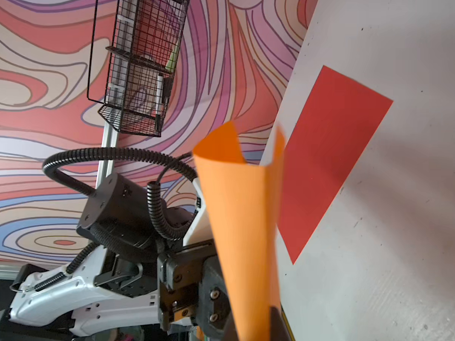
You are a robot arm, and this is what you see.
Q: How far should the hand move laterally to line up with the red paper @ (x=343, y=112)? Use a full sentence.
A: The off-center distance of the red paper @ (x=343, y=112) from the gripper centerline is 13.4 cm to the right.
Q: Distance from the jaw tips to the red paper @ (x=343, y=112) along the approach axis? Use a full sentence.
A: Along the gripper's pointing direction, the red paper @ (x=343, y=112) lies ahead of the fingertips by 35.4 cm.
